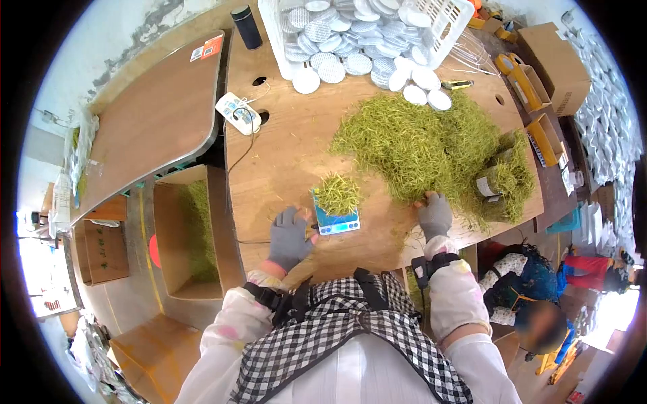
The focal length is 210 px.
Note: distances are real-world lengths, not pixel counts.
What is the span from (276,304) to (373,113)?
1.813ft

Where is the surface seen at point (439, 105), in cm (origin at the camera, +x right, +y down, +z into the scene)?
(34.9, -33.7, 56.3)

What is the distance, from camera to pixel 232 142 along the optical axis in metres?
0.560

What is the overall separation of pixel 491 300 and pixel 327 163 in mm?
1252

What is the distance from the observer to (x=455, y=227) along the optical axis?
0.555 m

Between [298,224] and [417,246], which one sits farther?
[417,246]

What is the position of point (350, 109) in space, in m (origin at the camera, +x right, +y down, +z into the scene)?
(0.047, -0.288, 0.567)

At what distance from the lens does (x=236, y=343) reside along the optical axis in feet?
0.847

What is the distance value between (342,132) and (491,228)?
587 mm

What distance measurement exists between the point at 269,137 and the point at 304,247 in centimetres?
33.7

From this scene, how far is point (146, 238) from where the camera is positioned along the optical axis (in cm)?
123.8

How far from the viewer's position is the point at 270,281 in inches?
14.24

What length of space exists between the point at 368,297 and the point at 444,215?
27.8 cm

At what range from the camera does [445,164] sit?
513mm

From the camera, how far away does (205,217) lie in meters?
1.226

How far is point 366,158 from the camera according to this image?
1.761 feet

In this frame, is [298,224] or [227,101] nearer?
[298,224]

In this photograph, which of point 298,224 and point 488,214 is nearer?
point 298,224

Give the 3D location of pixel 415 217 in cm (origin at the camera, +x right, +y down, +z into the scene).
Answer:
(22.8, 3.0, 55.7)

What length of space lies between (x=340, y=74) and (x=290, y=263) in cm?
56.6

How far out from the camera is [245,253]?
0.542 m
